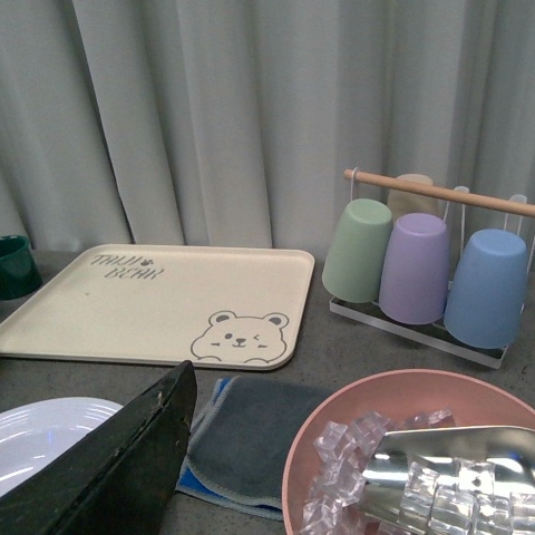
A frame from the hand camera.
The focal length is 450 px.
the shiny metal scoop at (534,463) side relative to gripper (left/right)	right
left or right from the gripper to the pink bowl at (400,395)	right
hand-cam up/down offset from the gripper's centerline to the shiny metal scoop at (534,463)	17.8 cm down
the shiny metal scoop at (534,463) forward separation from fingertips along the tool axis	10.9 cm
